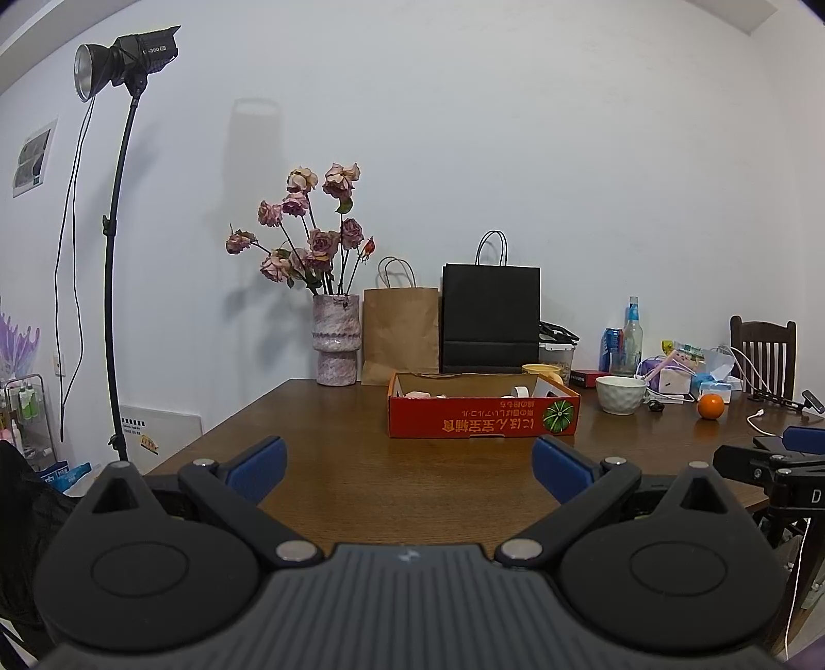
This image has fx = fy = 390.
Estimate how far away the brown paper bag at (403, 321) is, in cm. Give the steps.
True span ≈ 20.6 cm
Edges: (363, 321), (438, 321)
Apparent span = 438 - 363 = 75 px
Depth = focal length × true span / apparent span = 390 × 20.6 / 75 = 107.1 cm
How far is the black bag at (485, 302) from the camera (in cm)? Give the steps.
True span ≈ 25.7 cm
Edges: (442, 302), (539, 302)
Apparent span = 539 - 442 = 97 px
Depth = focal length × true span / apparent span = 390 × 25.7 / 97 = 103.3 cm
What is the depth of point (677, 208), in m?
1.034
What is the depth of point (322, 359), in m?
1.008
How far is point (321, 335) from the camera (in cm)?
98.4
